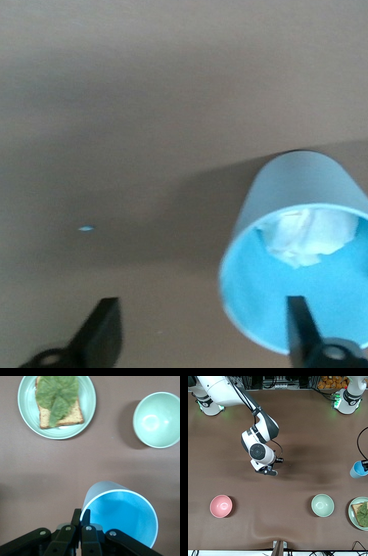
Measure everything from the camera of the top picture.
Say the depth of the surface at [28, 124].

24.1 cm

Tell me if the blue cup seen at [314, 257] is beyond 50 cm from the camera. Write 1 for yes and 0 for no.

0

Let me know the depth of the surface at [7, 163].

25.6 cm

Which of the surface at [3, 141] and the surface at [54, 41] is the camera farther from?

the surface at [3, 141]

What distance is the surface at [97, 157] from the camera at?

24.1 cm

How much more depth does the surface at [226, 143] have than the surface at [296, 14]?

3.6 cm

